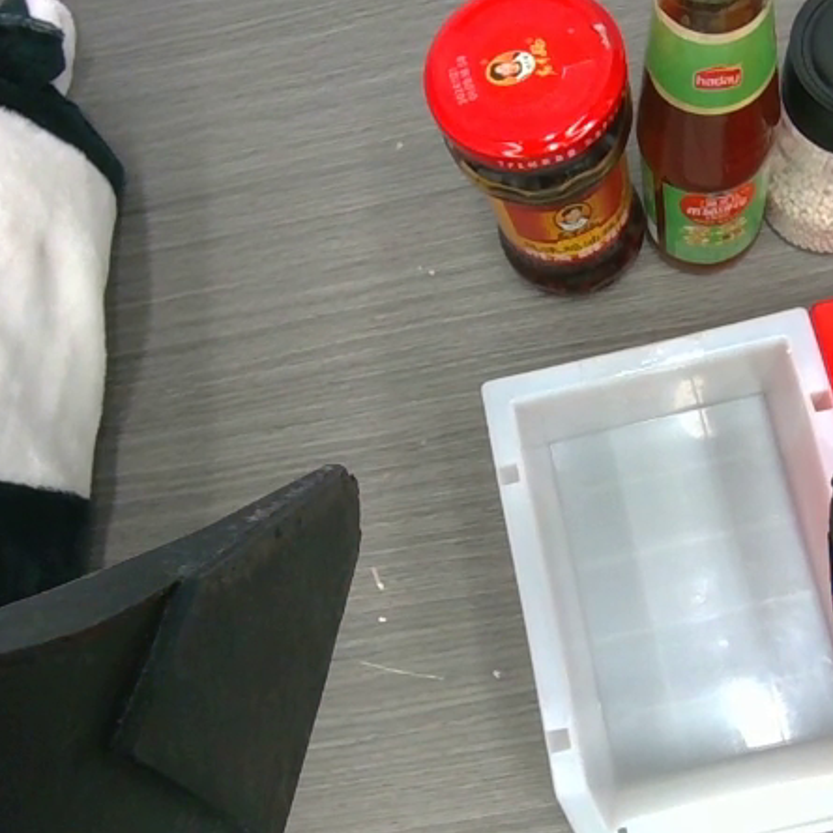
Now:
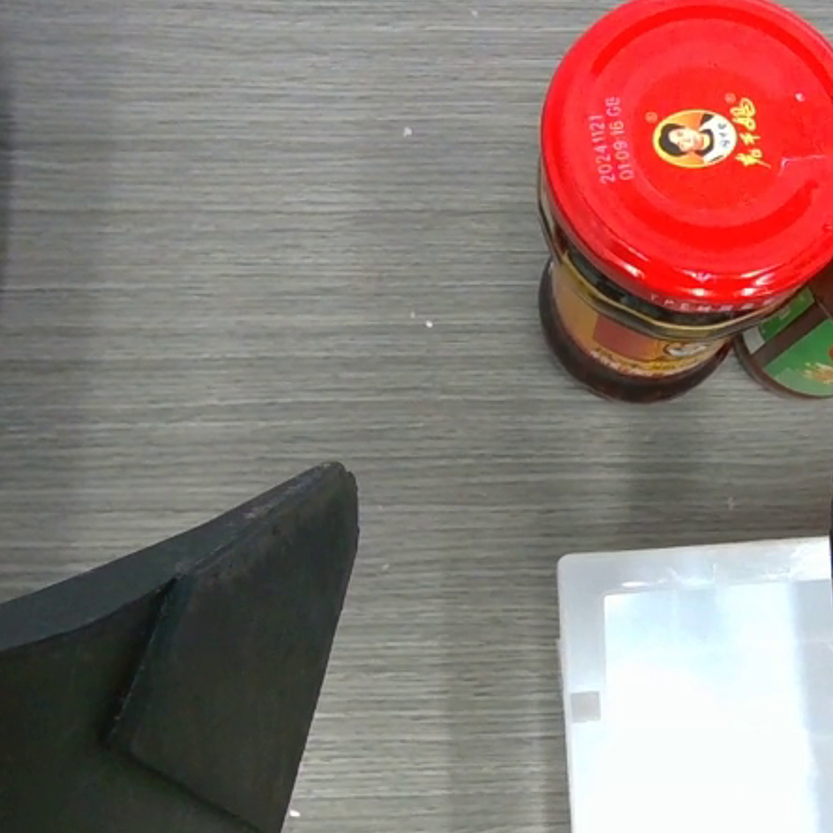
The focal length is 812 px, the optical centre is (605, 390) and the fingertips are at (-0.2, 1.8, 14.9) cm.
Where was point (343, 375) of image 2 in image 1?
[377, 317]
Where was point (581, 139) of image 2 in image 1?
[445, 85]
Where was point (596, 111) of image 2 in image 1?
[451, 66]
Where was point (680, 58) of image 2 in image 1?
[495, 25]
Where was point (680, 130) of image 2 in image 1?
[501, 65]
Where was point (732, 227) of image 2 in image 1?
[541, 113]
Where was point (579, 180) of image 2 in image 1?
[450, 110]
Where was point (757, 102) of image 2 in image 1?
[545, 39]
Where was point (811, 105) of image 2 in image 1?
[578, 33]
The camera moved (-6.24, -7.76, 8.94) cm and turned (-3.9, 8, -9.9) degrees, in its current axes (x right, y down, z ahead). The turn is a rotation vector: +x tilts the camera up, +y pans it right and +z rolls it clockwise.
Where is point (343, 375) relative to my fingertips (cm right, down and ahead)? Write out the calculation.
Match in image 1: (377, 317)
Lens distortion: small
Corrected for the turn = (377, 317) rotated by (3.9, -8, 9.9) degrees = (268, 205)
Parallax in y = 205 - 375 = -170 px
Pixels from centre = 205 - 390 = -185 px
Depth = (focal length × move down - pixels from centre × move ahead) / parallax = (812 × (-7.76) - (-185) × 8.94) / (-170) = (-6301.12 - (-1653.9)) / (-170) = -4647.22 / (-170) = 27.3 cm
Right of the camera = (x - centre x) × depth / focal length = (343 - 605) × 27.3 / 812 = -8.8 cm
Down from the camera = (y - centre y) × depth / focal length = (375 - 390) × 27.3 / 812 = -0.5 cm
Offset = (right, down, depth) - fingertips = (-8.8, -0.5, 27.3) - (-0.2, 1.8, 14.9) = (-8.6, -2.3, 12.4) cm
If I closed now, would that point be between the fingertips? no
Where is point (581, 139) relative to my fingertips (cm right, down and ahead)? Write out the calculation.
Match in image 1: (445, 85)
Lens distortion: small
Corrected for the turn = (445, 85) rotated by (3.9, -8, 9.9) degrees = (381, -26)
Parallax in x = 381 - 581 = -200 px
Pixels from centre = 381 - 605 = -224 px
Depth = (focal length × move right - pixels from centre × move ahead) / parallax = (812 × (-6.24) - (-224) × 8.94) / (-200) = (-5066.88 - (-2002.56)) / (-200) = -3064.32 / (-200) = 15.3 cm
Right of the camera = (x - centre x) × depth / focal length = (581 - 605) × 15.3 / 812 = -0.5 cm
Down from the camera = (y - centre y) × depth / focal length = (139 - 390) × 15.3 / 812 = -4.7 cm
Offset = (right, down, depth) - fingertips = (-0.5, -4.7, 15.3) - (-0.2, 1.8, 14.9) = (-0.3, -6.5, 0.4) cm
If I closed now, would that point be between the fingertips? no
